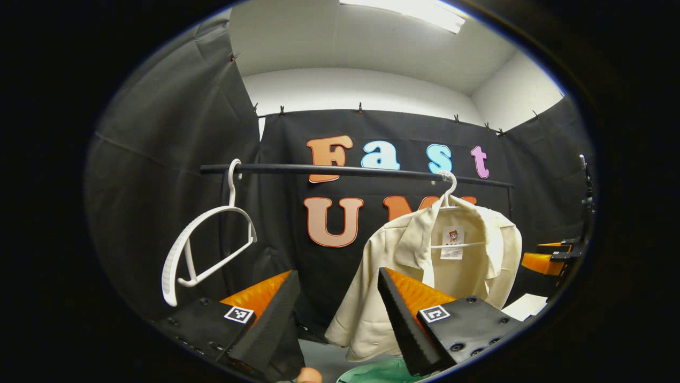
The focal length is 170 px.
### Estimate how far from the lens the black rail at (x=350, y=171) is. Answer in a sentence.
In this image, the depth of the black rail at (x=350, y=171) is roughly 0.315 metres.

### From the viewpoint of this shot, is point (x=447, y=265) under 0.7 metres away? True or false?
True.

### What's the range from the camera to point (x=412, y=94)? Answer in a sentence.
The estimated depth of point (x=412, y=94) from the camera is 1.437 metres.

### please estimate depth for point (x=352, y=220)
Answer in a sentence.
Point (x=352, y=220) is at a depth of 0.949 metres.

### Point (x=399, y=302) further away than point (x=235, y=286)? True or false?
False.

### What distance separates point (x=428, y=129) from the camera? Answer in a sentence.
Looking through the camera, point (x=428, y=129) is about 1.084 metres away.

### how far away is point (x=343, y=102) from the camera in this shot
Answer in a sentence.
In this image, the depth of point (x=343, y=102) is roughly 1.255 metres.

